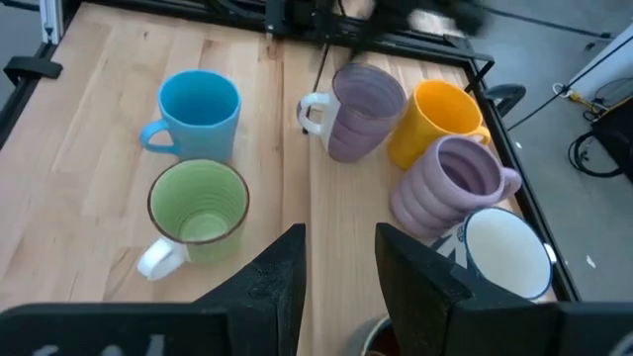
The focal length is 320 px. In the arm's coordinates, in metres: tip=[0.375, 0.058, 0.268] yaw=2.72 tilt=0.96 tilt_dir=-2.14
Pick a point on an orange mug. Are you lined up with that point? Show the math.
Orange mug: pixel (442, 113)
Where the gripper would land if lowered straight down: (266, 338)
Offset right in the image ≈ 0.191 m
Offset up in the image ≈ 0.252 m
Image right, in the arm's axes = (cos(yaw), sin(yaw)) = (cos(2.72), sin(2.72)) = (-0.912, 0.409)
Image up, in the arm's axes = (-sin(yaw), cos(yaw)) = (-0.409, -0.912)
Move = offset right × image right + offset up × image up = 0.191 × (-0.912, 0.409) + 0.252 × (-0.409, -0.912) = (-0.277, -0.152) m
New position = tip + move = (0.375, 0.058) + (-0.277, -0.152) = (0.098, -0.094) m
Length of the move = √((-0.277)² + (-0.152)²) = 0.316 m
Lined up (within 0.02 m)? 0.316 ≥ 0.02, so no
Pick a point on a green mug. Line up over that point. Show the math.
Green mug: pixel (199, 199)
Where the gripper would land if lowered straight down: (266, 338)
Offset right in the image ≈ -0.090 m
Offset up in the image ≈ 0.130 m
Image right, in the arm's axes = (cos(yaw), sin(yaw)) = (cos(2.72), sin(2.72)) = (-0.912, 0.409)
Image up, in the arm's axes = (-sin(yaw), cos(yaw)) = (-0.409, -0.912)
Move = offset right × image right + offset up × image up = -0.090 × (-0.912, 0.409) + 0.130 × (-0.409, -0.912) = (0.029, -0.155) m
New position = tip + move = (0.375, 0.058) + (0.029, -0.155) = (0.404, -0.097) m
Length of the move = √(0.029² + (-0.155)²) = 0.158 m
Lined up to begin with (within 0.02 m)? 0.158 ≥ 0.02, so no
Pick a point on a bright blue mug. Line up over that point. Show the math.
Bright blue mug: pixel (199, 95)
Where the gripper would land if lowered straight down: (266, 338)
Offset right in the image ≈ -0.113 m
Offset up in the image ≈ 0.257 m
Image right, in the arm's axes = (cos(yaw), sin(yaw)) = (cos(2.72), sin(2.72)) = (-0.912, 0.409)
Image up, in the arm's axes = (-sin(yaw), cos(yaw)) = (-0.409, -0.912)
Move = offset right × image right + offset up × image up = -0.113 × (-0.912, 0.409) + 0.257 × (-0.409, -0.912) = (-0.002, -0.281) m
New position = tip + move = (0.375, 0.058) + (-0.002, -0.281) = (0.373, -0.223) m
Length of the move = √((-0.002)² + (-0.281)²) = 0.281 m
Lined up to begin with (within 0.02 m)? 0.281 ≥ 0.02, so no
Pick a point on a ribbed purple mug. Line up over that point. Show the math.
Ribbed purple mug: pixel (433, 197)
Where the gripper would land if lowered straight down: (266, 338)
Offset right in the image ≈ 0.150 m
Offset up in the image ≈ 0.123 m
Image right, in the arm's axes = (cos(yaw), sin(yaw)) = (cos(2.72), sin(2.72)) = (-0.912, 0.409)
Image up, in the arm's axes = (-sin(yaw), cos(yaw)) = (-0.409, -0.912)
Move = offset right × image right + offset up × image up = 0.150 × (-0.912, 0.409) + 0.123 × (-0.409, -0.912) = (-0.187, -0.051) m
New position = tip + move = (0.375, 0.058) + (-0.187, -0.051) = (0.188, 0.007) m
Length of the move = √((-0.187)² + (-0.051)²) = 0.194 m
Lined up to begin with (within 0.02 m)? 0.194 ≥ 0.02, so no
